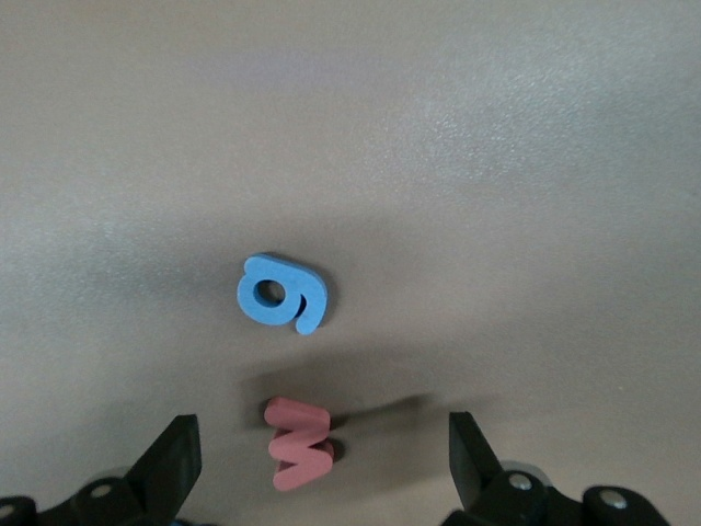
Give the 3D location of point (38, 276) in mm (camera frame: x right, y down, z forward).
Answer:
(-120, 5, 161)

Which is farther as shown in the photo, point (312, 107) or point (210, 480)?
point (210, 480)

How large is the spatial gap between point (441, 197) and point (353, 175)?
3.3 centimetres

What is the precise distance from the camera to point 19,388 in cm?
16.8

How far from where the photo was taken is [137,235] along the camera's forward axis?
15.8cm

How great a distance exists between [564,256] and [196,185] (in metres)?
0.139

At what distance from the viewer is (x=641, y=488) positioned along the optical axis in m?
0.171

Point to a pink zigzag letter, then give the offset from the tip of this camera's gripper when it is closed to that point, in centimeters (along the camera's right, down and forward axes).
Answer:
[298, 441], offset (-1.0, 0.8, -0.2)

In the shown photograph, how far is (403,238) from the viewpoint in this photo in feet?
0.517

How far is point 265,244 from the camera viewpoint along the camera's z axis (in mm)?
158

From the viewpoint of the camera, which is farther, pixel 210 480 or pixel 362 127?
pixel 210 480

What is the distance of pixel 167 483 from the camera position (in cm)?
12.3

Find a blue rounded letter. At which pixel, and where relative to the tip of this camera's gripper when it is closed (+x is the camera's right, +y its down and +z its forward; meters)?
[282,294], offset (-0.016, -0.049, -0.003)

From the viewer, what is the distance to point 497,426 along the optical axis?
168mm

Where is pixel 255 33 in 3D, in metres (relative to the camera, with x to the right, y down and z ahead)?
(-0.034, -0.081, 0.148)

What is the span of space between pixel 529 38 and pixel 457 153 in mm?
46

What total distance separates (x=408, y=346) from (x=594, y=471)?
0.093 metres

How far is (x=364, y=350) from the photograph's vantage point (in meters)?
0.164
